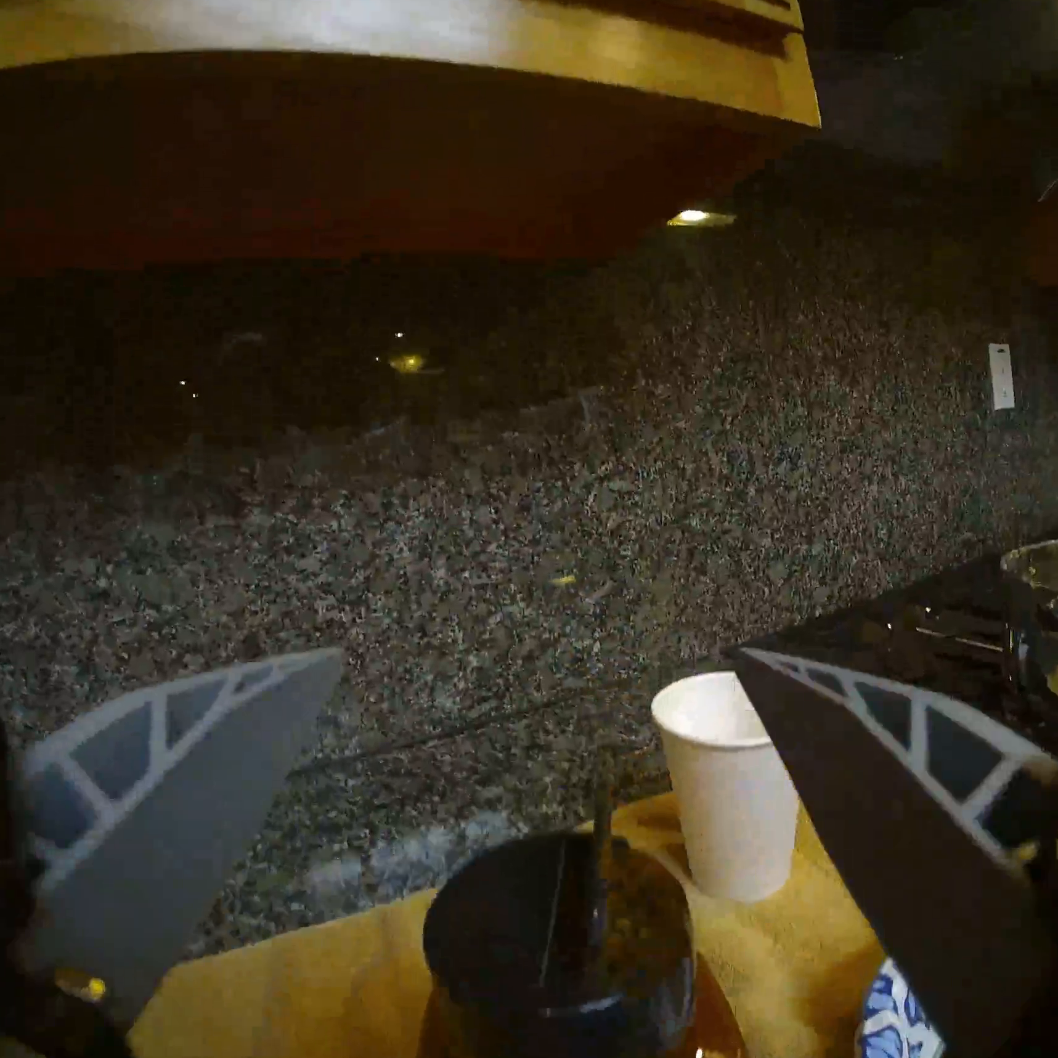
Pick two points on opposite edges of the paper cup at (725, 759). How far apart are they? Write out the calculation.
True span ≈ 12.8 cm
Endpoints: (705, 674), (759, 897)
Span in the image = √((759 - 705)² + (897 - 674)²) = 229 px
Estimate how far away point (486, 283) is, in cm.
57.0
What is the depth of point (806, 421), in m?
0.739
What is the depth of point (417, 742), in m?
0.553
